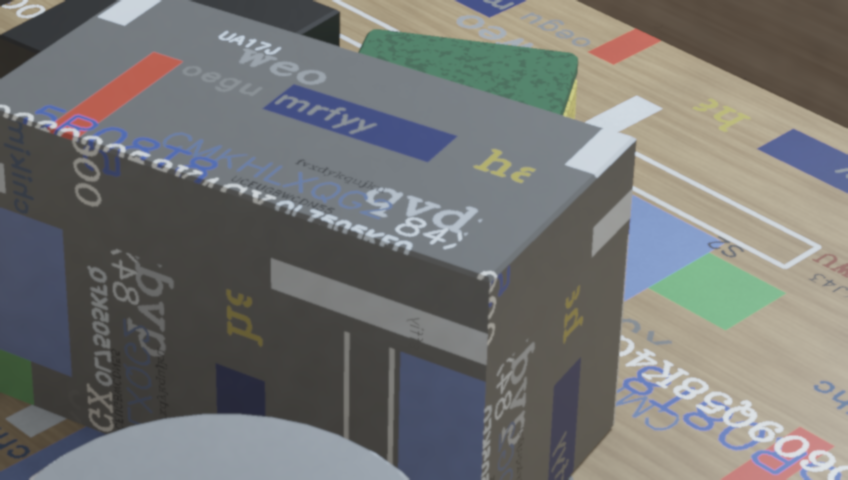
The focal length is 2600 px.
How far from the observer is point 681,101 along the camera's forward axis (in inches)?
28.34

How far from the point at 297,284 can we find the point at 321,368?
20 mm

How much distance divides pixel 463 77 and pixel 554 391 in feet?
0.476

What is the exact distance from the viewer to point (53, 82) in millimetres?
566

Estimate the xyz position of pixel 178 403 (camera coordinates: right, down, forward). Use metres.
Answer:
(-0.054, 0.036, 0.570)

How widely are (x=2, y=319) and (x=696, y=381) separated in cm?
16.1

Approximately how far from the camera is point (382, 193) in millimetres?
531

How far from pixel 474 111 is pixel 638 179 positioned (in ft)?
0.440

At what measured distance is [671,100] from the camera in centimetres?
72.0

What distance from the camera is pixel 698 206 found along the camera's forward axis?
67.5 cm

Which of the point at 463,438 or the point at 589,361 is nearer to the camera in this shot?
the point at 463,438

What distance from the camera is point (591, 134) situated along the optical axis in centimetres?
55.2

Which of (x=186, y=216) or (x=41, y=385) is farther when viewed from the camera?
(x=41, y=385)

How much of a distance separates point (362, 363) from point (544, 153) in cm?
5.9

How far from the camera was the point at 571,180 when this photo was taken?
1.761 feet

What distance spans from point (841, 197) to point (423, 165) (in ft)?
0.581

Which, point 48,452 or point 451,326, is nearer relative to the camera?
point 451,326

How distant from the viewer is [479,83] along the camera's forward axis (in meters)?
0.675

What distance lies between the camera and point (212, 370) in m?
0.559

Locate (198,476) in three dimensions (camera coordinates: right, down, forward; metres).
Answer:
(-0.035, 0.037, 0.404)

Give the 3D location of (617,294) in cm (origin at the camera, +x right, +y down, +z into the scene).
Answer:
(4.2, 1.2, 57.1)
